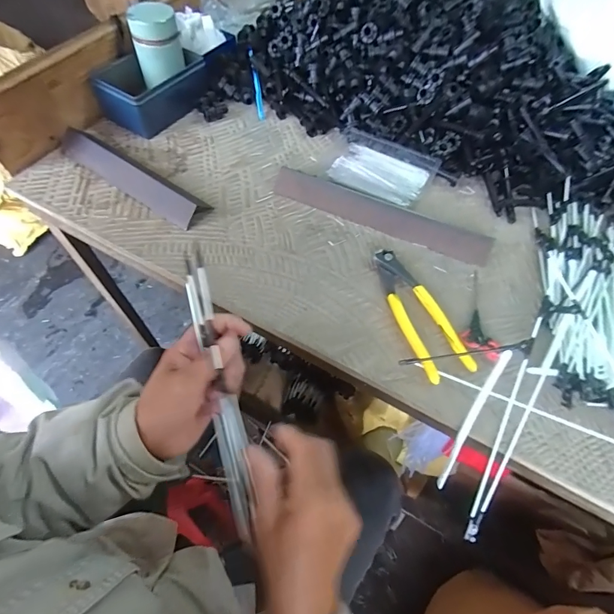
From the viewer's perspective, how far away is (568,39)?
1.885 ft

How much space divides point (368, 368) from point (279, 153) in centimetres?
35.4

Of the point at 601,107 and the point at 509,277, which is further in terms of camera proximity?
the point at 601,107

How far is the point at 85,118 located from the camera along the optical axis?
0.557m

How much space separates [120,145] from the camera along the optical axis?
1.800 feet

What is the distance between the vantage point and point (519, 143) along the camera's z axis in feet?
1.673

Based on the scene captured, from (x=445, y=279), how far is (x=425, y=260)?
0.033m

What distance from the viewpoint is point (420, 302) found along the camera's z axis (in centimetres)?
42.4

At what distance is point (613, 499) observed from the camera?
33.6 centimetres

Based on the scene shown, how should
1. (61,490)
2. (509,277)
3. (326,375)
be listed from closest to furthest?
(61,490) < (509,277) < (326,375)

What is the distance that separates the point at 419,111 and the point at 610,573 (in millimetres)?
1007

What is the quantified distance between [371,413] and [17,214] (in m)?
1.542

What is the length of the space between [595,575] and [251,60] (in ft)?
4.036

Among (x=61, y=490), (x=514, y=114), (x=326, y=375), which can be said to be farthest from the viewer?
(x=326, y=375)

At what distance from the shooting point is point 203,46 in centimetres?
62.7

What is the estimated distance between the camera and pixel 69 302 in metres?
1.369

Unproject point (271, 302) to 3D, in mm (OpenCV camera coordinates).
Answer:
(-39, -5, 414)

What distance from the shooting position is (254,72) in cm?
61.5

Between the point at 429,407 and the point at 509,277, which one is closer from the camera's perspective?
the point at 429,407

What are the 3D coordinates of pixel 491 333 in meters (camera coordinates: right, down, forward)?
(0.203, 0.029, 0.416)

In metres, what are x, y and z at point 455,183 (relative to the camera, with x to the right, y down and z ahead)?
(0.210, -0.174, 0.530)

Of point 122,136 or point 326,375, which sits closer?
point 122,136

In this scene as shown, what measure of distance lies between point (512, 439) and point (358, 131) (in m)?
0.445
